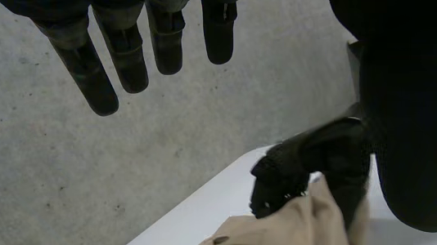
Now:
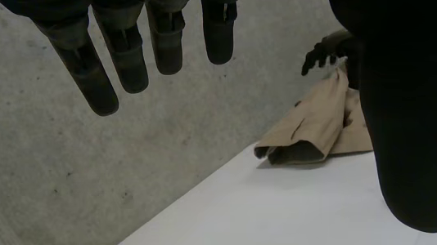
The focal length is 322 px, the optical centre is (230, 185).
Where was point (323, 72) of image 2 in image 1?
[314, 81]
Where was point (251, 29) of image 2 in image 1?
[242, 41]
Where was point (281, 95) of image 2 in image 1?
[272, 105]
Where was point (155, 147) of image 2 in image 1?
[148, 159]
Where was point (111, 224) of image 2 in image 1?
[104, 236]
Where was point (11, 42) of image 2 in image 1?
[4, 59]
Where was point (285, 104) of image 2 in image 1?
[276, 114]
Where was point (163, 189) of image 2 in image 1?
[155, 200]
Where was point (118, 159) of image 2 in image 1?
[110, 172]
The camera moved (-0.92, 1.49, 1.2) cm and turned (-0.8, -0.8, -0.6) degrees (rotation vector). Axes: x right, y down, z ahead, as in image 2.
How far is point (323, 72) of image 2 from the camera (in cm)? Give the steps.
Match in image 1: (314, 81)
Lens distortion: small
Corrected for the turn = (314, 81) rotated by (0.8, 0.8, 0.6) degrees = (320, 77)
Shift in y = 77 - 72 = 5 px, too small to triangulate
Depth: about 129.4 cm
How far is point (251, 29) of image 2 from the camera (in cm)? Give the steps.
Match in image 1: (242, 41)
Lens distortion: small
Corrected for the turn = (242, 41) rotated by (0.8, 0.8, 0.6) degrees = (248, 36)
Shift in y = 36 - 29 = 7 px, too small to triangulate
Depth: about 100.3 cm
